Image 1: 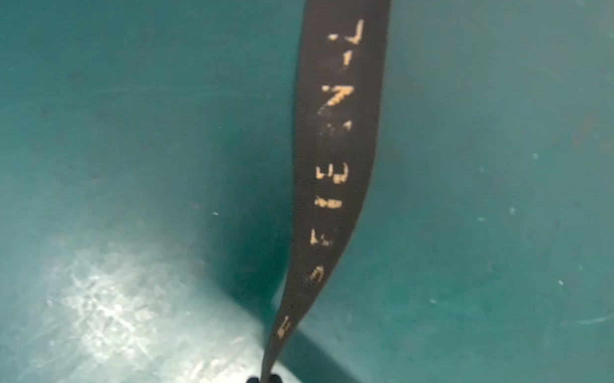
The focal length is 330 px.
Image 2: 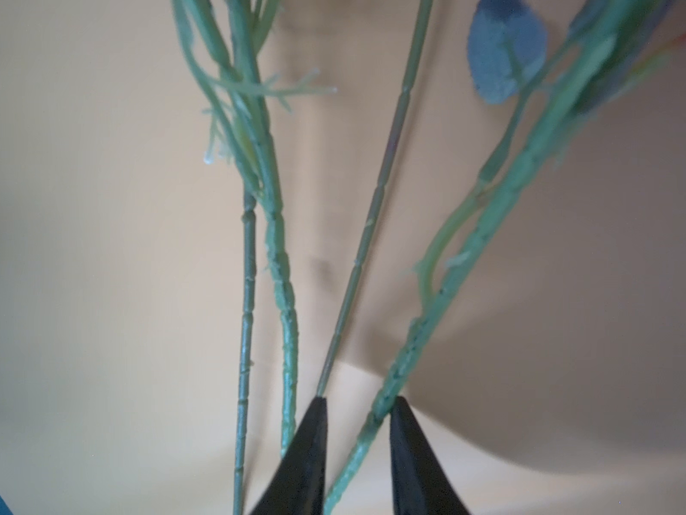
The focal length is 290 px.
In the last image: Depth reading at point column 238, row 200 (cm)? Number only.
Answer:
11.2
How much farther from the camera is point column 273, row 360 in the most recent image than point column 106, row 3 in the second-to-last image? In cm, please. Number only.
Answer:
2.9
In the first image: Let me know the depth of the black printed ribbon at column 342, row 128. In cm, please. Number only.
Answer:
10.9
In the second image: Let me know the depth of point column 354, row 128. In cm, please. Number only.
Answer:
9.0
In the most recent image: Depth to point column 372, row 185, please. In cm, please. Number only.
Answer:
9.1
